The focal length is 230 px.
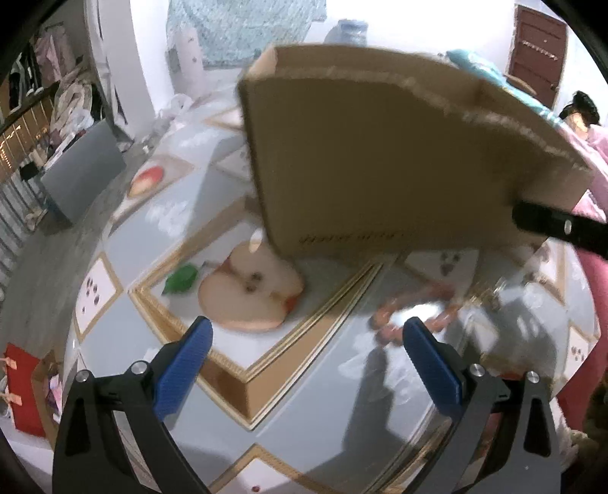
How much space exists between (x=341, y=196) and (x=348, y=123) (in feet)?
0.129

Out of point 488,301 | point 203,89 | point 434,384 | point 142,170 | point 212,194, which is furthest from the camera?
point 203,89

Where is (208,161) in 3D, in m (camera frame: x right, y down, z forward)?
(-0.108, -0.106, 0.231)

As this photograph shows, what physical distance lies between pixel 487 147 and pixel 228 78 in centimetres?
222.2

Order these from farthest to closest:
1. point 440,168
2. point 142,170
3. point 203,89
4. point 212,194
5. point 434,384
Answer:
1. point 203,89
2. point 142,170
3. point 212,194
4. point 440,168
5. point 434,384

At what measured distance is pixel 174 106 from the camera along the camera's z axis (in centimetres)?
127.9

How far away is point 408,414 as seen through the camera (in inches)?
3.89

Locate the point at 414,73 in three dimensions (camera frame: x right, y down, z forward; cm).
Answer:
(14.0, -23.4, 20.5)

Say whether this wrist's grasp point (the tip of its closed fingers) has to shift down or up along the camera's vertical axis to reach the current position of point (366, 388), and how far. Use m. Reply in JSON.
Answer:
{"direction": "down", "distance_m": 0.037}

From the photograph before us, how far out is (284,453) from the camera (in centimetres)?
9.0

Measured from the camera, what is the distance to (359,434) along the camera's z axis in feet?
0.312

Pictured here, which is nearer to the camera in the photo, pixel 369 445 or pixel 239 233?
pixel 369 445

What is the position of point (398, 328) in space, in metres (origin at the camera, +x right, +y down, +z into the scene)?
(0.057, 0.044, 0.128)

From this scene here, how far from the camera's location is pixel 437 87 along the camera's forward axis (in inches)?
8.54

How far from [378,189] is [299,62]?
8.58 inches

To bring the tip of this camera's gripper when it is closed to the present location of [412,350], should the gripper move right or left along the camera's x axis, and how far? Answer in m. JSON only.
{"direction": "right", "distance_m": 0.051}

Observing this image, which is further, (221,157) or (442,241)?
(221,157)

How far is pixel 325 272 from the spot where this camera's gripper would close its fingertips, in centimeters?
3.5

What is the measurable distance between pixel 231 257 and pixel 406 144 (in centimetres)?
12.9

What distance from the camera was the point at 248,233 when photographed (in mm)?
171

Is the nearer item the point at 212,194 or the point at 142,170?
the point at 212,194

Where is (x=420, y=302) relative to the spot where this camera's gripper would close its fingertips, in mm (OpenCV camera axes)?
(76, -5, 7)

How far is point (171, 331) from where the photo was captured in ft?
0.418

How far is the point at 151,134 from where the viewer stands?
131.2 centimetres

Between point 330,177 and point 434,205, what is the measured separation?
65 mm

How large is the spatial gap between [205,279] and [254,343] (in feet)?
0.187

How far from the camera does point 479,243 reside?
15.4 cm
